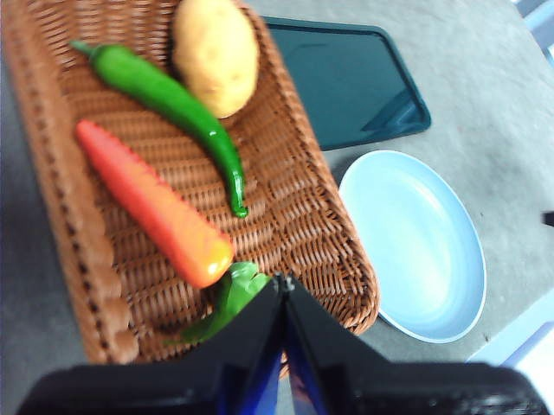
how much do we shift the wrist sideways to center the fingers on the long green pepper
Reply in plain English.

7.9 cm left to line up with the long green pepper.

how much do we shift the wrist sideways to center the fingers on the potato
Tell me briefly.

4.9 cm left to line up with the potato.

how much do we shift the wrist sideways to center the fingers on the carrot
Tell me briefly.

8.8 cm left to line up with the carrot.

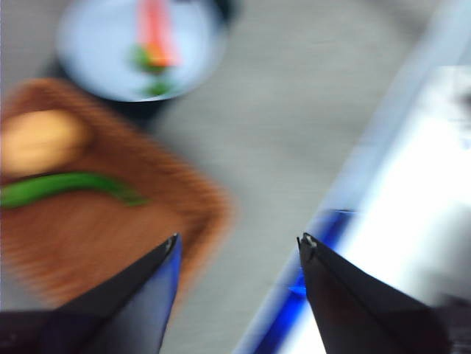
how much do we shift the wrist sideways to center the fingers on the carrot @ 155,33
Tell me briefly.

12.3 cm left to line up with the carrot @ 155,33.

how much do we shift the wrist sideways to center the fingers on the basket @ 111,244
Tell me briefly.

15.3 cm left to line up with the basket @ 111,244.

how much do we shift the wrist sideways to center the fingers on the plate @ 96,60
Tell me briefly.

19.9 cm left to line up with the plate @ 96,60.

